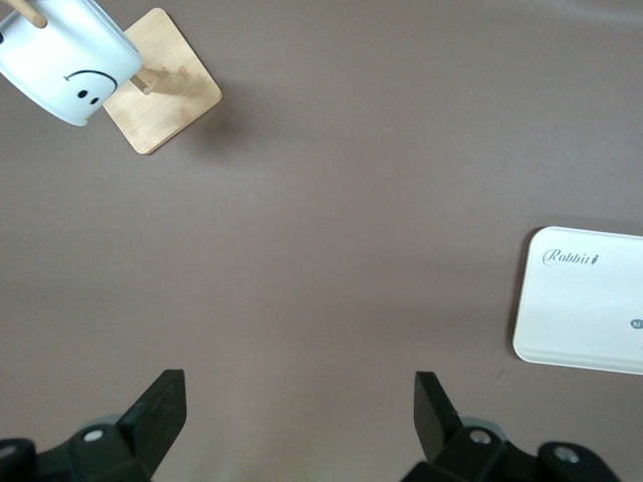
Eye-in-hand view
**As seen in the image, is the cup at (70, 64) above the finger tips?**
yes

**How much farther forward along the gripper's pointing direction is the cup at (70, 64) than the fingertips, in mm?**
163 mm

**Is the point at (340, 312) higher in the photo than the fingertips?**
yes

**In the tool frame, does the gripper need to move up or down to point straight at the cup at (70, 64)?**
up

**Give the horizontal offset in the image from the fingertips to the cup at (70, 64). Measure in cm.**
left: 19.4 cm

